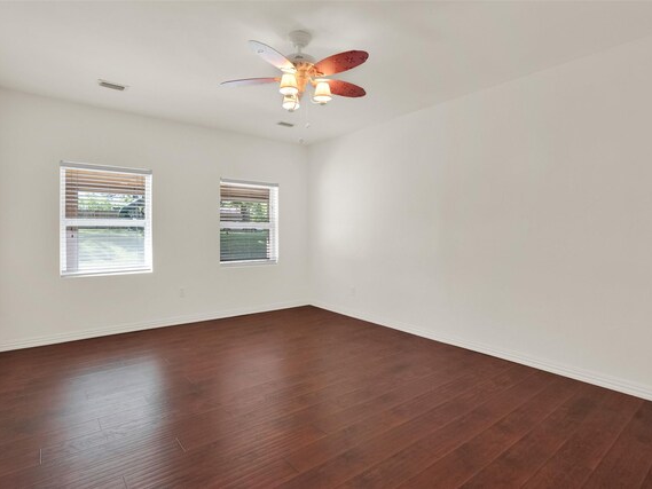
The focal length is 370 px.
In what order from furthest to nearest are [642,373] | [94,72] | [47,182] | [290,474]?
[47,182], [94,72], [642,373], [290,474]

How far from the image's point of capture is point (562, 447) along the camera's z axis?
6.81 feet

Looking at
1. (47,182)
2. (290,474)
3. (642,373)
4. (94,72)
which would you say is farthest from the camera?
(47,182)

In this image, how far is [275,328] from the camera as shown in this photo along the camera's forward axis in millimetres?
4591

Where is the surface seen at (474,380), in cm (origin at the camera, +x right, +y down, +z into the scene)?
(121, 111, 300)

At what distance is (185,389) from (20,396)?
1.14m

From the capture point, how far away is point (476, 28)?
2.52 meters

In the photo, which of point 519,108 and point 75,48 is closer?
point 75,48

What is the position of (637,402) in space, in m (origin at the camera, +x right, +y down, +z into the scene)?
(2.22, 1.13, 2.62)

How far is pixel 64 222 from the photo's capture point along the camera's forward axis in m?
3.97

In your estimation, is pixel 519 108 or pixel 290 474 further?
pixel 519 108

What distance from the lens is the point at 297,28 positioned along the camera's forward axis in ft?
8.20

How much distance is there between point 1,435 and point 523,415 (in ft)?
10.5

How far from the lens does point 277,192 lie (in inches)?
223

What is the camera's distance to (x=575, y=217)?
9.90 ft

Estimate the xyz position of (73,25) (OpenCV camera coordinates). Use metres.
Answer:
(-1.71, -1.49, 2.50)

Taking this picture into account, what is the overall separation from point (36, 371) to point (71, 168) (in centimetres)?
213

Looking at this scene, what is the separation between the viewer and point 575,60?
117 inches

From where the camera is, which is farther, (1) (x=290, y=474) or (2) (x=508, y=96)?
(2) (x=508, y=96)

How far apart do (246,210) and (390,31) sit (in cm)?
340

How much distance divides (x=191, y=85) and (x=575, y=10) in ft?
10.1

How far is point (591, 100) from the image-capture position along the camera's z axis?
292cm

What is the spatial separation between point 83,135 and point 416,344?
4.28 meters
